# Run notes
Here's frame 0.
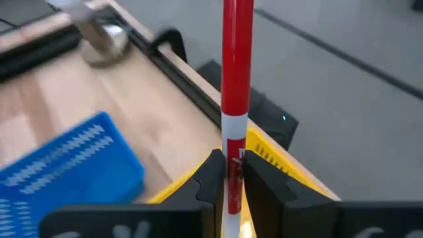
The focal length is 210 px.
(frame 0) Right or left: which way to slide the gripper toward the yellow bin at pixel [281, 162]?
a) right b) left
a)
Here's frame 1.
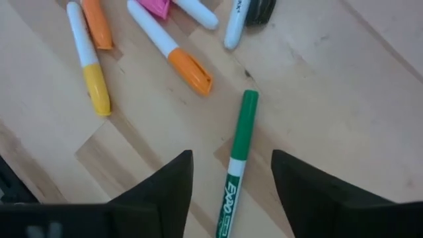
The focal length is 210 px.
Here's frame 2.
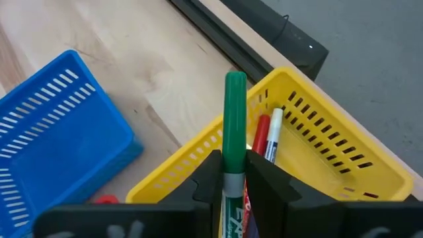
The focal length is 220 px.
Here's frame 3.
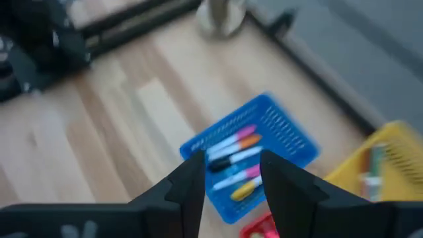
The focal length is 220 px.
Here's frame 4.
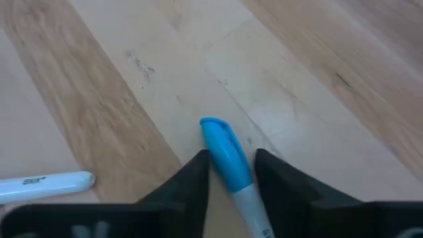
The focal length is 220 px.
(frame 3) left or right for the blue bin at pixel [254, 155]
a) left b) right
b)
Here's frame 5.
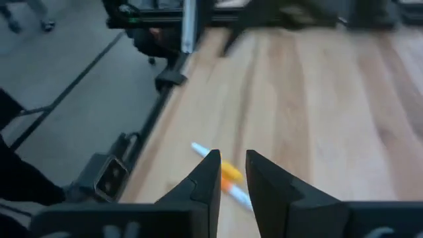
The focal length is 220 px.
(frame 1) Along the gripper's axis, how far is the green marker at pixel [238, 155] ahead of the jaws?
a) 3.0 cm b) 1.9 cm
a)
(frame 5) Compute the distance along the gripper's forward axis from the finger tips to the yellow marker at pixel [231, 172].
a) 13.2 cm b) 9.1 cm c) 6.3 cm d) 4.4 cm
a)
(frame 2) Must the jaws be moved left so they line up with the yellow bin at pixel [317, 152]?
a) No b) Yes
a)
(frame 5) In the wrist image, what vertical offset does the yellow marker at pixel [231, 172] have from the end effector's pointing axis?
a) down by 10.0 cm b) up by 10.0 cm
a)
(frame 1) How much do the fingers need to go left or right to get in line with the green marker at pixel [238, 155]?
right by 0.7 cm
